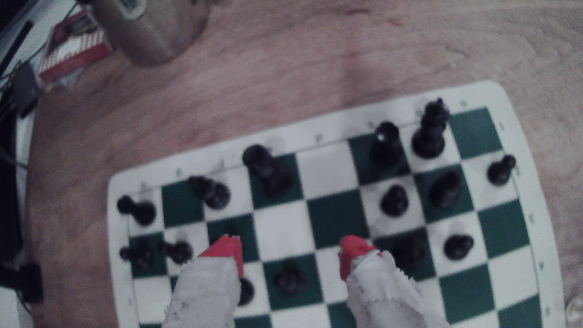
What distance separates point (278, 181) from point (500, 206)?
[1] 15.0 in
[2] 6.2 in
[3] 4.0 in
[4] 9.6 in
2

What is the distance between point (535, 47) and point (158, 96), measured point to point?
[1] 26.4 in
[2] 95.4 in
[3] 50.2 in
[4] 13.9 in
4

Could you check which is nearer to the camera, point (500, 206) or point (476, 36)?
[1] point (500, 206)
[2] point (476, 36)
1

